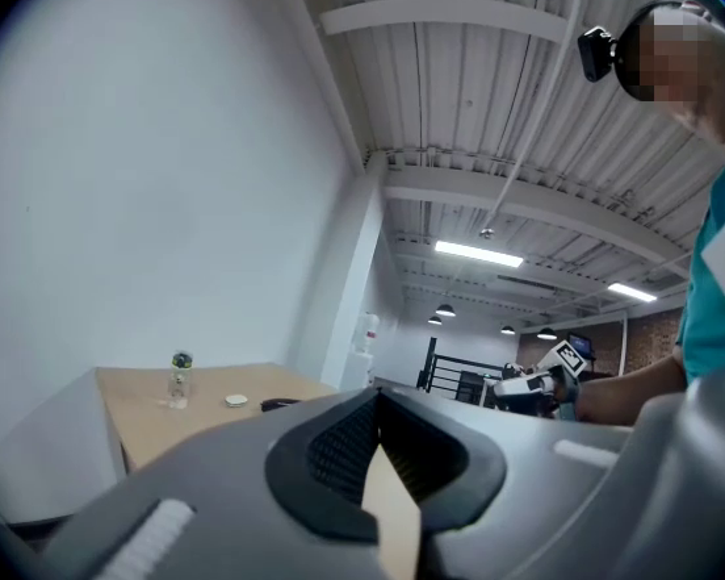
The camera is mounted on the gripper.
Is point 505,278 at less than 160 centimeters from the camera? Yes or no?
No.
For the log: distance between point 264,405 and point 505,278 (centimeters)? Just the number.
415.6
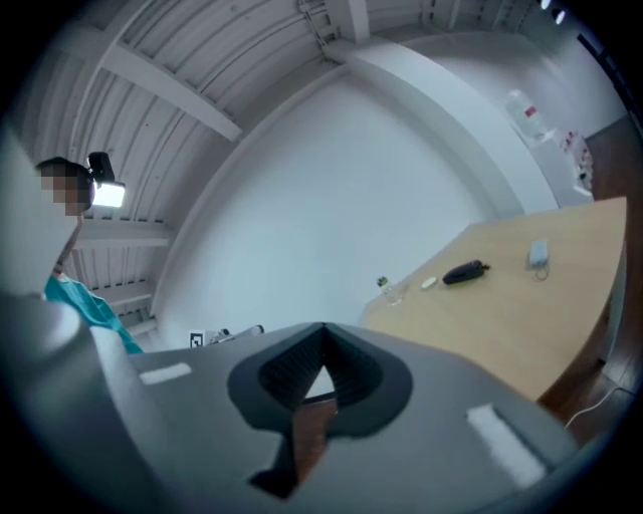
Is point 260,216 at less than 60 centimeters from the camera? Yes or no?
No.
For the log: distance between point 348,159 and point 249,127 (centimeters)? Just the number.
96.9
